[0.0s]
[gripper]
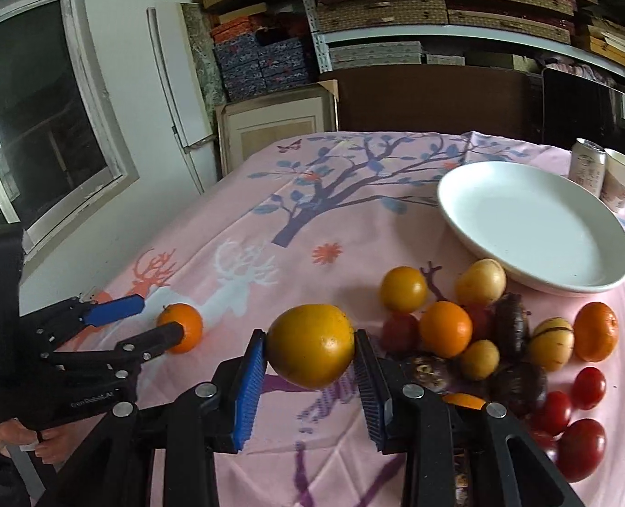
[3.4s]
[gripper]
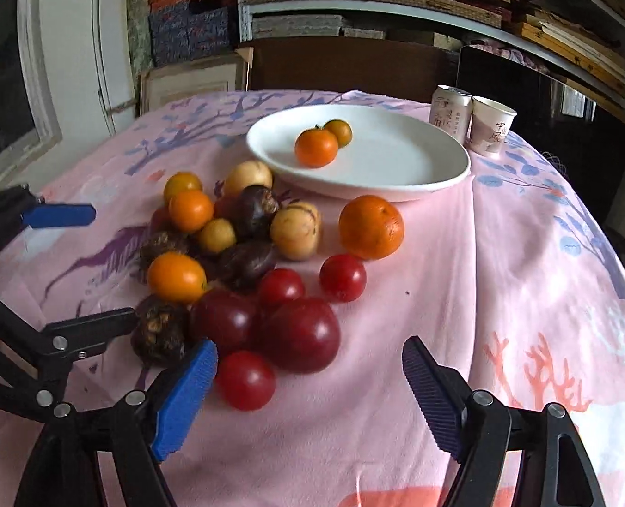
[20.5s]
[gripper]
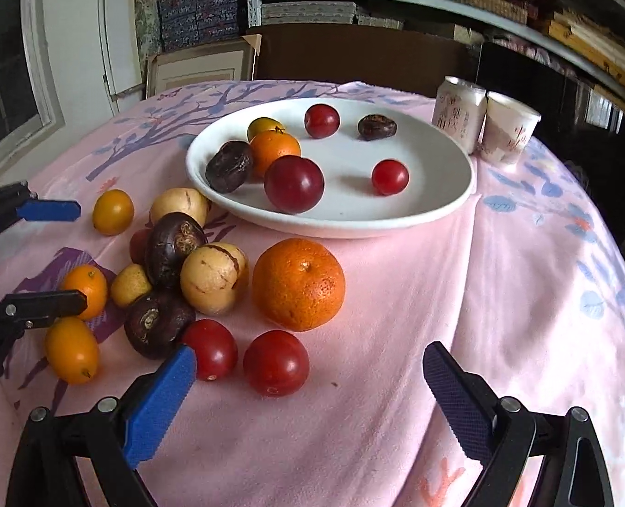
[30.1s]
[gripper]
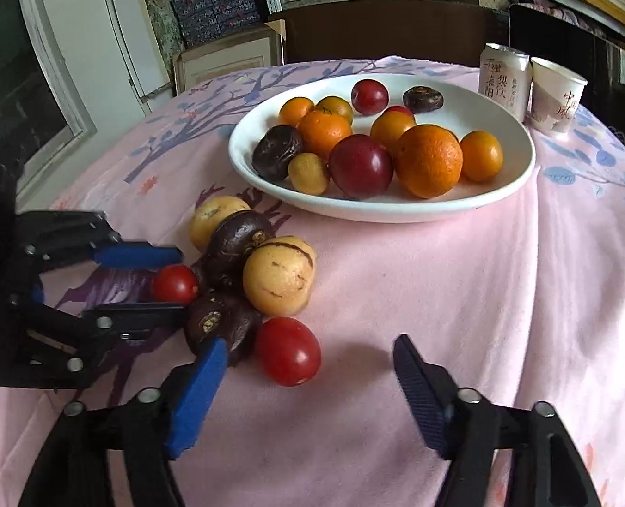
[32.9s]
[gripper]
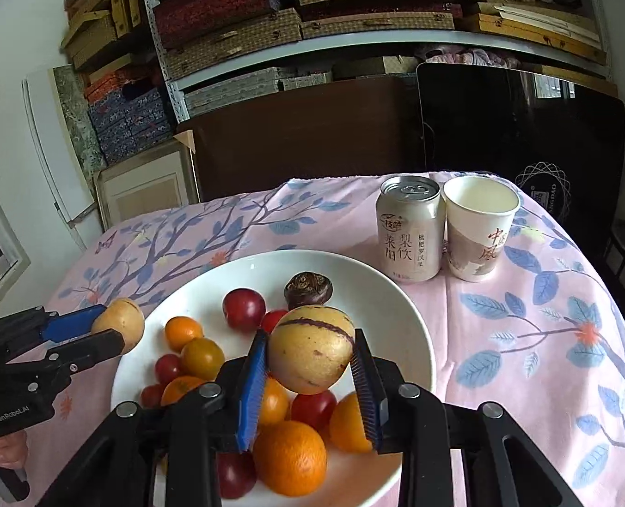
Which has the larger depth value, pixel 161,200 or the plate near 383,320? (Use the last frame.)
Pixel 161,200
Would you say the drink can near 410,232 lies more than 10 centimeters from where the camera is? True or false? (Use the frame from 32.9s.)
True
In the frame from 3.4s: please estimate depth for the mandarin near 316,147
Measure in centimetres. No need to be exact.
Roughly 27 centimeters
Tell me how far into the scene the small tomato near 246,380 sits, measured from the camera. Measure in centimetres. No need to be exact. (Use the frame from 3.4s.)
Roughly 12 centimeters
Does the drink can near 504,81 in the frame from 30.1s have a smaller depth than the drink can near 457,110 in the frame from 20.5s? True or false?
True
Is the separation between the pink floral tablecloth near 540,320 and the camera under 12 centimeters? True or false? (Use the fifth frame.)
False
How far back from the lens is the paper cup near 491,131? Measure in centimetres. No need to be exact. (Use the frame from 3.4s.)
Roughly 33 centimeters
